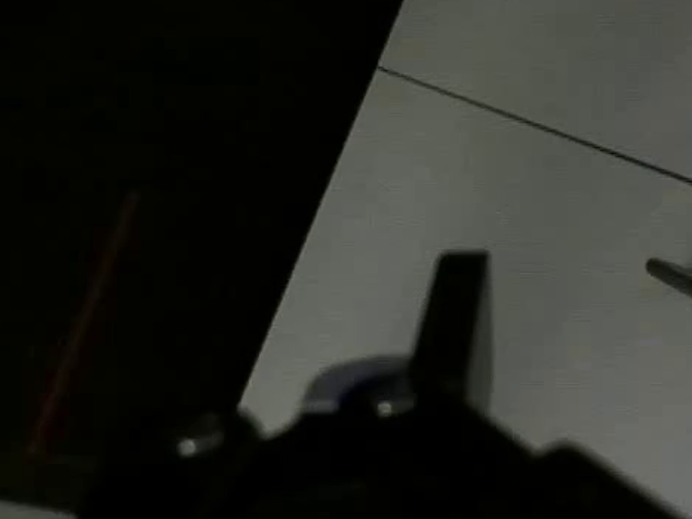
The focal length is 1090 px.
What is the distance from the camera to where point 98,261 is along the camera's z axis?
1203 millimetres

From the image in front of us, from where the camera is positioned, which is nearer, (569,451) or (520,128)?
(569,451)

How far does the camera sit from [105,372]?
4.052 ft

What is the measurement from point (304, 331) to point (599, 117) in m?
0.442

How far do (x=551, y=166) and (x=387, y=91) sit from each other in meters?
0.368

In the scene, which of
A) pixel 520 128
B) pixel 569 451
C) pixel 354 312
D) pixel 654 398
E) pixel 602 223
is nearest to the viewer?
pixel 569 451

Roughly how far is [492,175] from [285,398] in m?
0.334

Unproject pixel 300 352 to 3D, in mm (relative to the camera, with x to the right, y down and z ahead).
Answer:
(-36, 79, 974)

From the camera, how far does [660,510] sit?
90 millimetres

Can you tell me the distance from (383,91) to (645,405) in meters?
0.577

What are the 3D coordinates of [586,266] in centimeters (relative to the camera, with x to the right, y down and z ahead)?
(12.6, 0.4, 56.5)

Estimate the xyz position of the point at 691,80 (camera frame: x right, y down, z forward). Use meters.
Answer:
(0.172, -0.089, 0.522)

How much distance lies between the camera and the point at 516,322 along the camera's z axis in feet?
2.040

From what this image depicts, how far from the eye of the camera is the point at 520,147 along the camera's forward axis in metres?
0.686

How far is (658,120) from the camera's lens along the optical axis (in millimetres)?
542

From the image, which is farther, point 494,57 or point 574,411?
point 494,57

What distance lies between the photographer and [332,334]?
0.907m

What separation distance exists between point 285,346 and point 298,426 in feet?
2.917

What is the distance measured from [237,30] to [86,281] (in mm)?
301

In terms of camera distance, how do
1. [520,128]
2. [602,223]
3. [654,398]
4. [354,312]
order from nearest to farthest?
1. [654,398]
2. [602,223]
3. [520,128]
4. [354,312]

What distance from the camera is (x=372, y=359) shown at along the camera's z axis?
78.3 cm

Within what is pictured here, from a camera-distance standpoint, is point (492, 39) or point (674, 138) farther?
point (492, 39)

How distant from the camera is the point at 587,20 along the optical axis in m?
0.653
